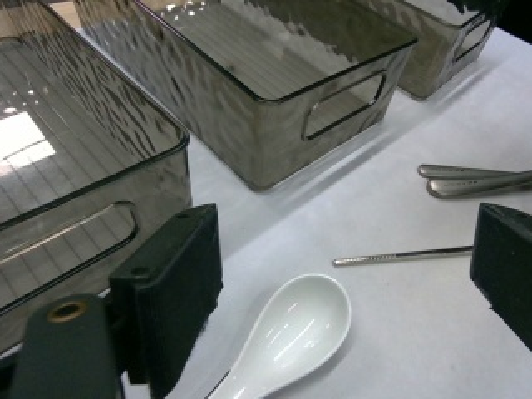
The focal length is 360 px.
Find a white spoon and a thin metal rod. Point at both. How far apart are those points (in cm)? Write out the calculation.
White spoon: at (300, 328), depth ≈ 19.4 cm
Thin metal rod: at (453, 251), depth ≈ 24.5 cm
Gap across the image ≈ 10.7 cm
Depth gap = 24.5 - 19.4 = 5.1 cm
Total distance = sqrt(gap across the image^2 + depth gap^2) = sqrt(10.7^2 + 5.1^2) = 11.9 cm
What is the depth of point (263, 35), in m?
0.38
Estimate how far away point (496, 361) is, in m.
0.20
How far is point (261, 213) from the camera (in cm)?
23.8
